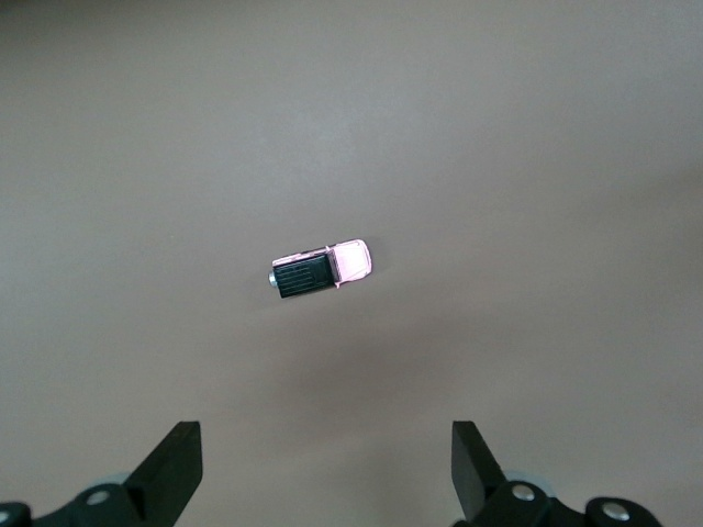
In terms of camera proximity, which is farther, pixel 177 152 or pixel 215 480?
pixel 215 480

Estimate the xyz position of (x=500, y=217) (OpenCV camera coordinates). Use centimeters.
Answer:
(19.5, -6.8, 57.1)

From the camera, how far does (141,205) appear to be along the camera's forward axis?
1.850 feet

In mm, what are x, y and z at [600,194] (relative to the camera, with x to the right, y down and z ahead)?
(330, -99, 568)

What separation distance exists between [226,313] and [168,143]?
0.238m

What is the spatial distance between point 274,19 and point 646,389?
0.719 meters

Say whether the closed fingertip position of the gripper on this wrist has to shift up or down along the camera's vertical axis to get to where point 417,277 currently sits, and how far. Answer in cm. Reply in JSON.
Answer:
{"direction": "up", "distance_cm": 5.0}

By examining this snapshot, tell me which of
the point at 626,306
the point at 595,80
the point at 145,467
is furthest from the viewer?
the point at 626,306

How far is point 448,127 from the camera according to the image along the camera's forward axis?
0.553 m

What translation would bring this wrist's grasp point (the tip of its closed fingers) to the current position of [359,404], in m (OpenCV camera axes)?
(0.017, 0.133, 0.444)

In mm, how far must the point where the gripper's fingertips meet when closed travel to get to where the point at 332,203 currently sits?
430

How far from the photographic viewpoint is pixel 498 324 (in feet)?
1.946

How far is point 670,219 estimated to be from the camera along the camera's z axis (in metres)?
0.574

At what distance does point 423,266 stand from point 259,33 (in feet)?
1.201

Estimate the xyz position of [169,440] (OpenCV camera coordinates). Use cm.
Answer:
(-6.6, 6.1, 15.0)

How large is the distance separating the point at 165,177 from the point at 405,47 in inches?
13.94

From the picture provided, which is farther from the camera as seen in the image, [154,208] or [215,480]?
[215,480]

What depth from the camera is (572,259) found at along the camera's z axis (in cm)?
58.1

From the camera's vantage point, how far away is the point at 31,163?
1.817ft

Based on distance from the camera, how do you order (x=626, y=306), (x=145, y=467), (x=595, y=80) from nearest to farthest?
(x=145, y=467)
(x=595, y=80)
(x=626, y=306)

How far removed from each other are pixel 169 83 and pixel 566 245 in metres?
0.565

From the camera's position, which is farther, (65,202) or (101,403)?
(101,403)

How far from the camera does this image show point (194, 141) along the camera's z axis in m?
0.552

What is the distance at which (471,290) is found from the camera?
1.922 ft

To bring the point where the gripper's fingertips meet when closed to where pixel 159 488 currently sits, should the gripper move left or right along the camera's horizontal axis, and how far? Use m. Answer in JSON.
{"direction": "left", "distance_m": 0.045}

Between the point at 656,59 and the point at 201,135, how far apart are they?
0.595 meters

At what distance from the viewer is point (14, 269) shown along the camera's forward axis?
0.574 meters
